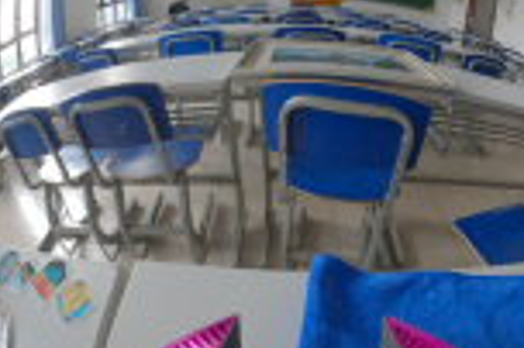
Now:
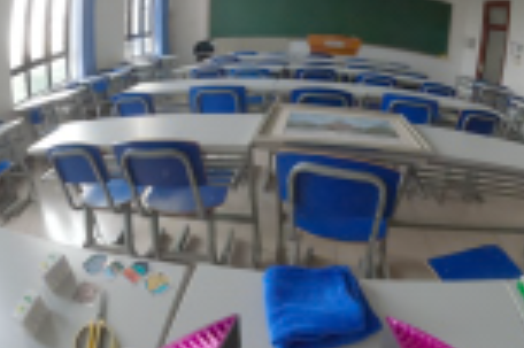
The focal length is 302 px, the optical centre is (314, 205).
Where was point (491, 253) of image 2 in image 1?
[520, 212]
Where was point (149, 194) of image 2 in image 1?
[111, 160]
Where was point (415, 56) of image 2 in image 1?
[401, 9]
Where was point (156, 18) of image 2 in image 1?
out of view
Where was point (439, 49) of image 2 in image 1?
[425, 3]
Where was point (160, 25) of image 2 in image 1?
out of view
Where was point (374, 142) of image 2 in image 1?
[385, 75]
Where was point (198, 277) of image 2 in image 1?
[136, 285]
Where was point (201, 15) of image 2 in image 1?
out of view
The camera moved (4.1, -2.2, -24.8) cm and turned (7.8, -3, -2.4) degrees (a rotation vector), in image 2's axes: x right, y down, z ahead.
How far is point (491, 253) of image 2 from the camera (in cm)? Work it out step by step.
Same point in image 1: (520, 212)
Lens distortion: too large to triangulate
Depth ≈ 110.5 cm
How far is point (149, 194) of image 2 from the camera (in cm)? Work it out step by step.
Same point in image 1: (111, 160)
Lens distortion: too large to triangulate
Depth ≈ 127.9 cm
